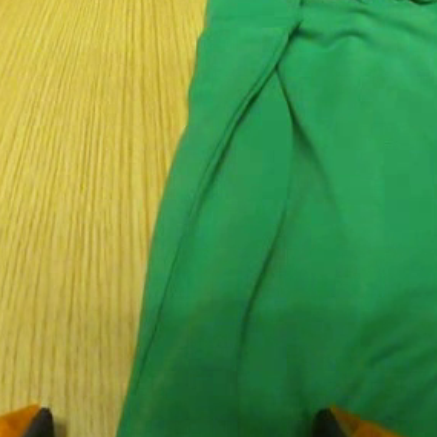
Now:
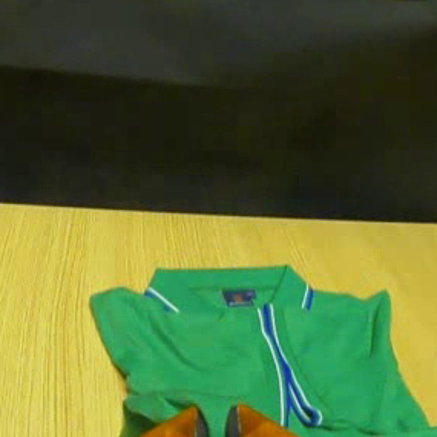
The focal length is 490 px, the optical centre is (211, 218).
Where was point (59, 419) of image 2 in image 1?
out of view
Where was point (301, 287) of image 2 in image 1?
out of view
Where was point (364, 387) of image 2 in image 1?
out of view
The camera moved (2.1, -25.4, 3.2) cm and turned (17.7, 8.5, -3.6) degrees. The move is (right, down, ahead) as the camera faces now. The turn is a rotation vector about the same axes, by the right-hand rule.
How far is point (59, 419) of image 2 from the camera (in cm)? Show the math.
Same point in image 1: out of view, so can't triangulate
Depth ≈ 31.5 cm
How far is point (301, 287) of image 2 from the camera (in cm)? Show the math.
Same point in image 1: out of view, so can't triangulate
Depth ≈ 48.5 cm
